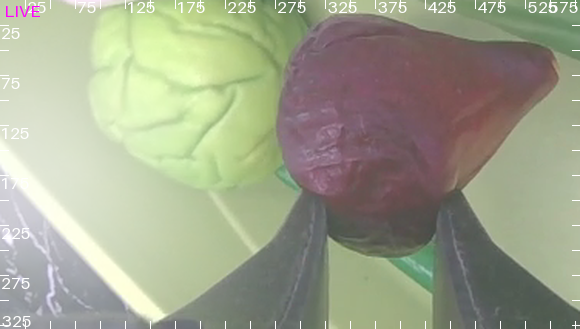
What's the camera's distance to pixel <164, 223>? 22.2 centimetres
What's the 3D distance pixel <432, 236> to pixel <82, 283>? 25.2 centimetres
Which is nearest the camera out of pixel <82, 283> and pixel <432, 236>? pixel <432, 236>
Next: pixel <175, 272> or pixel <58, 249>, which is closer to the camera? pixel <175, 272>
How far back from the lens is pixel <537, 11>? 14.3 centimetres
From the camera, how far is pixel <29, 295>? 37.3 centimetres
